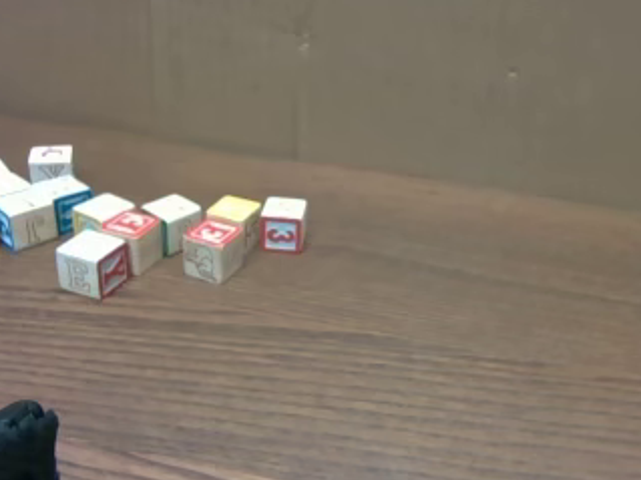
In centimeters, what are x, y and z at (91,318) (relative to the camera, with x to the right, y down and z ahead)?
(-13.6, 4.6, 41.6)

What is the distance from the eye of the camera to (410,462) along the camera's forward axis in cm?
32.4

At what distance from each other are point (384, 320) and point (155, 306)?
14.5 centimetres

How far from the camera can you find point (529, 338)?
16.19 inches

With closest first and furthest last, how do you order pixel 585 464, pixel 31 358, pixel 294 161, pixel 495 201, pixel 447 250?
pixel 585 464, pixel 31 358, pixel 447 250, pixel 495 201, pixel 294 161

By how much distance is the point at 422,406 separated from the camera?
0.357 metres

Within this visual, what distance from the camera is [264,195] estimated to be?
57.2 centimetres

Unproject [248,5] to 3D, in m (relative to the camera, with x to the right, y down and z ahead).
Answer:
(-0.064, -0.213, 0.591)

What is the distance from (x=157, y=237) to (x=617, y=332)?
1.047ft

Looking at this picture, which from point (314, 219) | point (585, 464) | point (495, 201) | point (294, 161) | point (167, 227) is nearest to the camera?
point (585, 464)

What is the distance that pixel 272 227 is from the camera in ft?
1.581

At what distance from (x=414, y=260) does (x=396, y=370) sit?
128mm

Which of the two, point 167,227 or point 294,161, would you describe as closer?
point 167,227

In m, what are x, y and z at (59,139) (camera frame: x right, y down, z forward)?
(-0.249, -0.098, 0.659)

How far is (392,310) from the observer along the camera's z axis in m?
0.433

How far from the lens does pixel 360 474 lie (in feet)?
1.039

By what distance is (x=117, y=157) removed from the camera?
0.629m

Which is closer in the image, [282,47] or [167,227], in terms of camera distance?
[167,227]

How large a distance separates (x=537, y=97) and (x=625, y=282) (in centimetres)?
18.6

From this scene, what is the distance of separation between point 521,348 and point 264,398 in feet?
0.532

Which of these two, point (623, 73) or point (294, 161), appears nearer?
point (623, 73)

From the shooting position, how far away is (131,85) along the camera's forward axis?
66.1 cm

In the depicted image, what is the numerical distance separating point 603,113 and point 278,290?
33.2 cm
